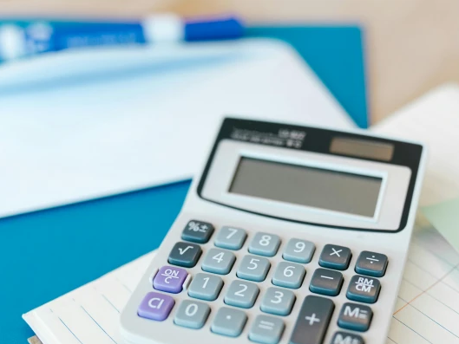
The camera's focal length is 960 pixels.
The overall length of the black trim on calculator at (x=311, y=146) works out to 9.4 cm.
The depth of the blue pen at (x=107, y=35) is 55.2 cm.
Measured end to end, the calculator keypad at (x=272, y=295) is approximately 9.1 cm.
